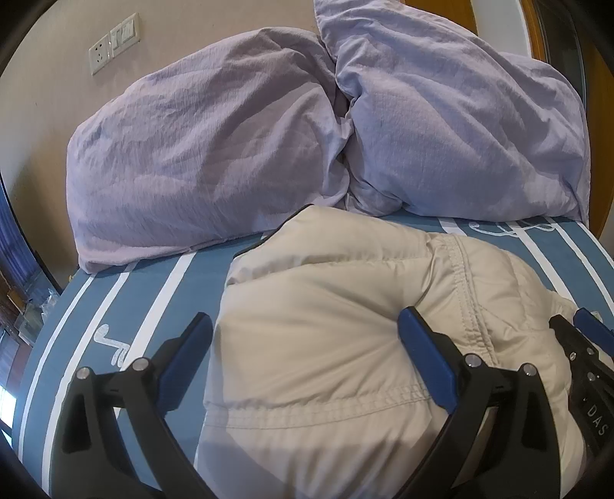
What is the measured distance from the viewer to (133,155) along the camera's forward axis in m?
0.26

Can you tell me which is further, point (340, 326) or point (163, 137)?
point (163, 137)

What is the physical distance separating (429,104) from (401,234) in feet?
0.75

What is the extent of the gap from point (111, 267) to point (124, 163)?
0.701 ft

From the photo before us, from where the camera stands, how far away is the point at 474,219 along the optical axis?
0.29 metres

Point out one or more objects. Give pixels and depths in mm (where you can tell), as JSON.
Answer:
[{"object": "beige quilted puffer jacket", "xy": [326, 307], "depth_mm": 105}, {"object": "wall socket plate", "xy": [113, 42]}]

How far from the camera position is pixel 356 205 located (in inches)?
13.16

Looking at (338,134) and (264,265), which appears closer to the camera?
(264,265)

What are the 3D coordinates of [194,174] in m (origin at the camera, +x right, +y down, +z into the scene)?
(-0.144, -0.100, 0.272)

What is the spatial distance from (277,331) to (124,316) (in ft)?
0.95

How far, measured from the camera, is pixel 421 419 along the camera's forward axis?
0.224 ft

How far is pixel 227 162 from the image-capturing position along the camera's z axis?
0.914 feet

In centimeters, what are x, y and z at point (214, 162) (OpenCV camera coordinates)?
(-11.7, -11.3, 27.3)

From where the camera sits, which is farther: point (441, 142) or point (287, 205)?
point (287, 205)

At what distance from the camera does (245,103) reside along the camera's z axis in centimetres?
25.3

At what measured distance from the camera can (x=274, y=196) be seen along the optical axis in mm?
310

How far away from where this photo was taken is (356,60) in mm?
237

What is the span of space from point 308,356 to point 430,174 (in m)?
0.27
